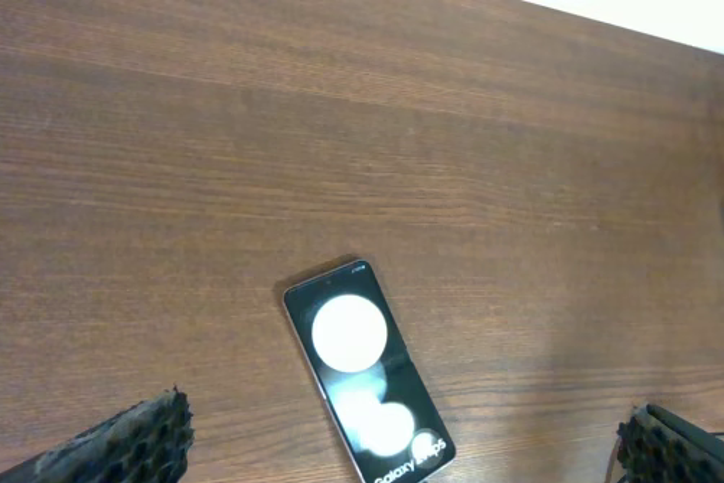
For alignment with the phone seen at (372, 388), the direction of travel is left.
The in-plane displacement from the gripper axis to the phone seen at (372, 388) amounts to 31 mm to the left and 162 mm down.
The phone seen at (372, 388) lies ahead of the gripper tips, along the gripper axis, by 194 mm.
